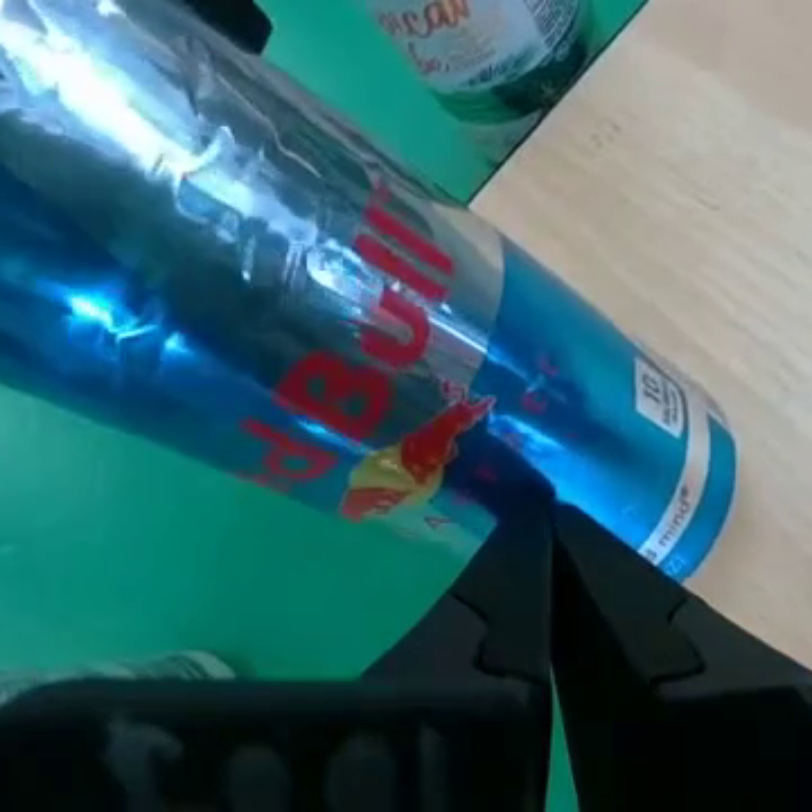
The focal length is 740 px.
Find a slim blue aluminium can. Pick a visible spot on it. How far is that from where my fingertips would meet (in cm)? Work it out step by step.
Where the fingertips would meet: at (547, 535), depth ≈ 10.9 cm
Slim blue aluminium can: at (66, 199), depth ≈ 7.7 cm
Ahead = object depth − fingertip depth = 7.7 − 10.9 = -3.2 cm
Right of the fingertips ≈ -5.4 cm
Down from the fingertips ≈ -4.1 cm
Straight-line distance = √(ahead² + right² + down²) = √((-3.2)² + (-5.4)² + (-4.1)²) = 7.5 cm
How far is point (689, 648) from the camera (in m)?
0.064
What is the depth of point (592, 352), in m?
0.120
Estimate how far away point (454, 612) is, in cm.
7.0
